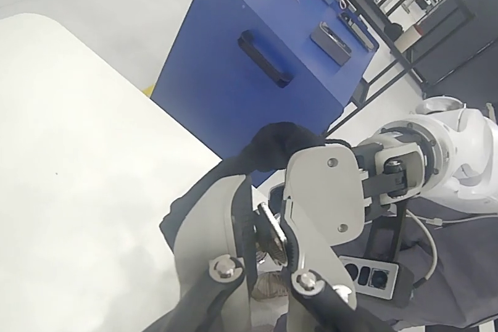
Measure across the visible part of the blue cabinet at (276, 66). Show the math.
Actual size ≈ 41.6 cm
Endpoints: (184, 18), (347, 104)
Apparent size = sqrt((347 - 184)^2 + (104 - 18)^2) = 184 px
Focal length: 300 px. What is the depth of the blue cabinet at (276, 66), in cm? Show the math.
Depth = focal length * actual size / apparent size = 300 * 41.6 / 184 = 67.8 cm
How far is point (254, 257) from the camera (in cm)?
11.5
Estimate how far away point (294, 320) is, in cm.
9.2
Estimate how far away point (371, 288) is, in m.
0.25
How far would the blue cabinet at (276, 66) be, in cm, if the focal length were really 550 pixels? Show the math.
Depth = focal length * actual size / apparent size = 550 * 41.6 / 184 = 124.3 cm
